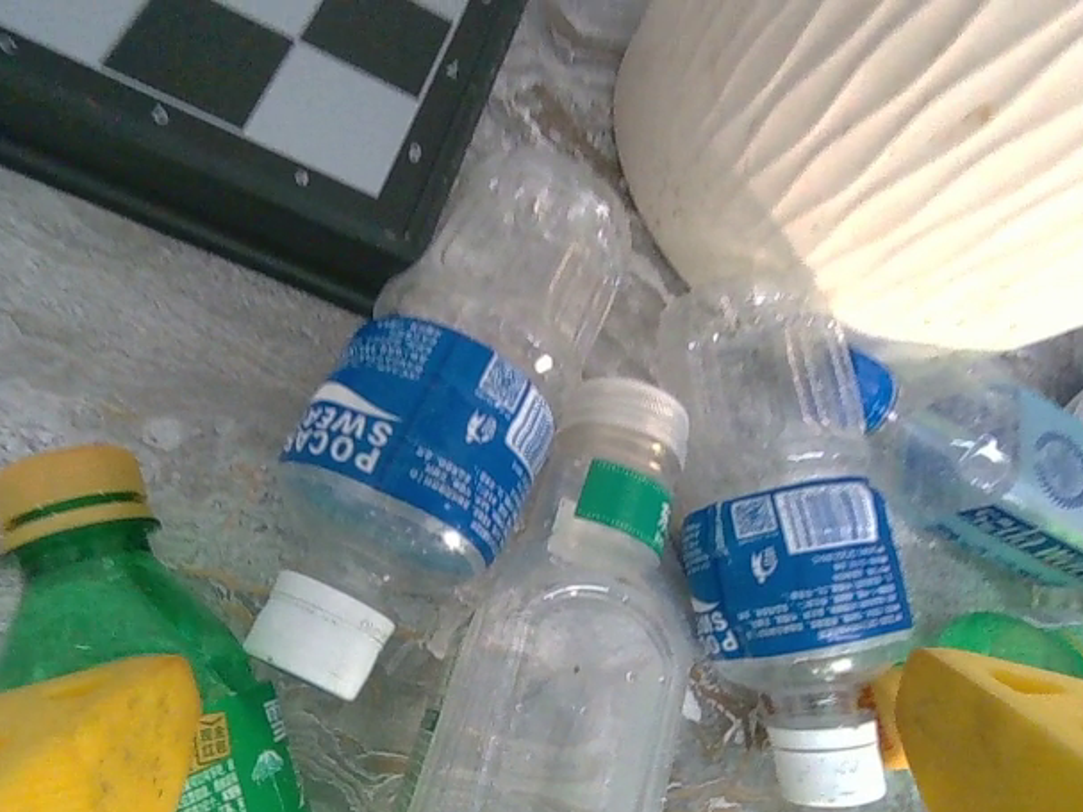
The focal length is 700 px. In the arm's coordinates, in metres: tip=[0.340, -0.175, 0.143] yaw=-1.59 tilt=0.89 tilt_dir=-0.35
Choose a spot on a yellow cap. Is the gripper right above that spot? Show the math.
Yellow cap: pixel (102, 473)
Going straight down, the gripper lands at: (380, 700)
Offset right in the image ~ -0.074 m
Offset up in the image ~ 0.047 m
Image right, in the arm's axes = (cos(yaw), sin(yaw)) = (cos(-1.59), sin(-1.59)) = (-0.019, -1.000)
Image up, in the arm's axes = (-sin(yaw), cos(yaw)) = (1.000, -0.019)
Move = offset right * image right + offset up * image up = -0.074 * (-0.019, -1.000) + 0.047 * (1.000, -0.019) = (0.048, 0.073) m
Target = tip + move = (0.340, -0.175) + (0.048, 0.073) = (0.388, -0.102) m
Distance to move = sqrt(0.048**2 + 0.073**2) = 0.087 m
Lined up (within 0.02 m)? 0.087 >= 0.02, so no
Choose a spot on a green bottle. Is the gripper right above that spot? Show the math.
Green bottle: pixel (102, 602)
Going straight down, the gripper lands at: (380, 700)
Offset right in the image ~ -0.067 m
Offset up in the image ~ 0.019 m
Image right, in the arm's axes = (cos(yaw), sin(yaw)) = (cos(-1.59), sin(-1.59)) = (-0.019, -1.000)
Image up, in the arm's axes = (-sin(yaw), cos(yaw)) = (1.000, -0.019)
Move = offset right * image right + offset up * image up = -0.067 * (-0.019, -1.000) + 0.019 * (1.000, -0.019) = (0.020, 0.067) m
Target = tip + move = (0.340, -0.175) + (0.020, 0.067) = (0.360, -0.108) m
Distance to move = sqrt(0.020**2 + 0.067**2) = 0.070 m
Lined up (within 0.02 m)? 0.070 >= 0.02, so no
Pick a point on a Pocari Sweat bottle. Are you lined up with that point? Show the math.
Pocari Sweat bottle: pixel (800, 602)
Going straight down, the gripper lands at: (380, 700)
Offset right in the image ~ 0.105 m
Offset up in the image ~ 0.026 m
Image right, in the arm's axes = (cos(yaw), sin(yaw)) = (cos(-1.59), sin(-1.59)) = (-0.019, -1.000)
Image up, in the arm's axes = (-sin(yaw), cos(yaw)) = (1.000, -0.019)
Move = offset right * image right + offset up * image up = 0.105 * (-0.019, -1.000) + 0.026 * (1.000, -0.019) = (0.024, -0.105) m
Target = tip + move = (0.340, -0.175) + (0.024, -0.105) = (0.364, -0.280) m
Distance to move = sqrt(0.024**2 + (-0.105)**2) = 0.108 m
Lined up (within 0.02 m)? 0.108 >= 0.02, so no
